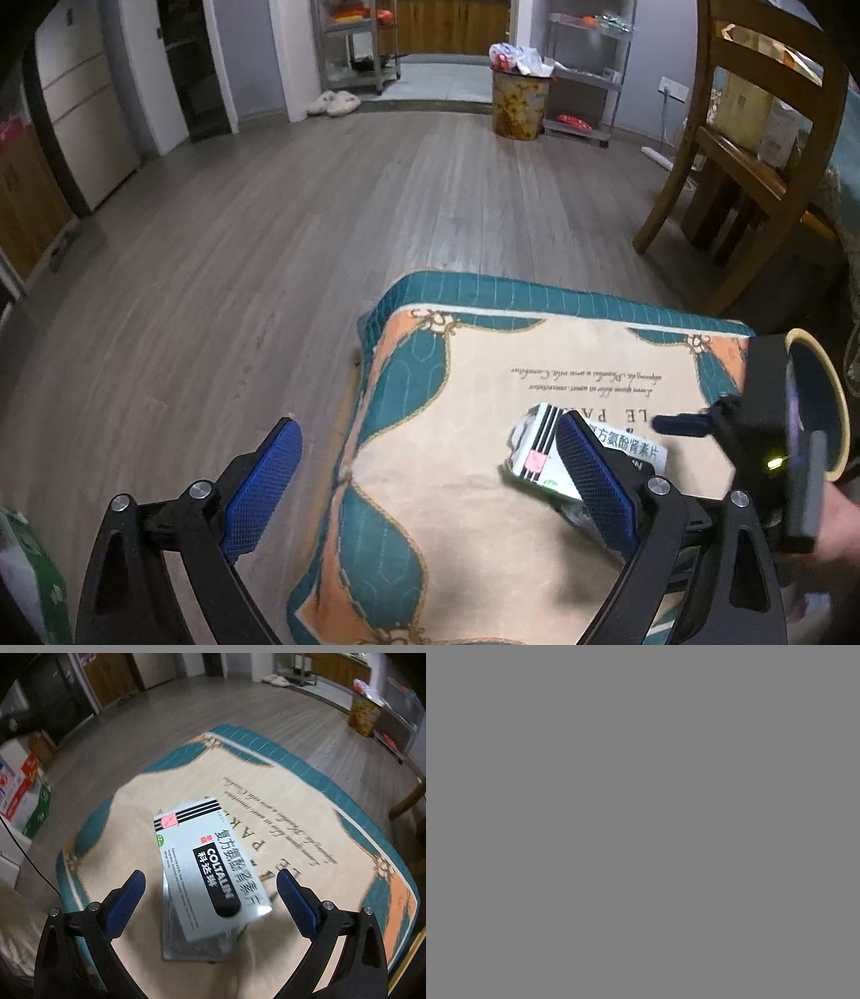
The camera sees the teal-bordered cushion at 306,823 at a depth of 16.3 cm.
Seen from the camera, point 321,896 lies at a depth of 12.7 cm.
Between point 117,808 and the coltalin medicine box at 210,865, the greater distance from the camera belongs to point 117,808.
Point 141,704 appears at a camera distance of 119.3 cm.
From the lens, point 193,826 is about 15.0 cm away.
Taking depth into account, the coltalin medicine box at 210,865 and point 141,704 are 180.8 cm apart.
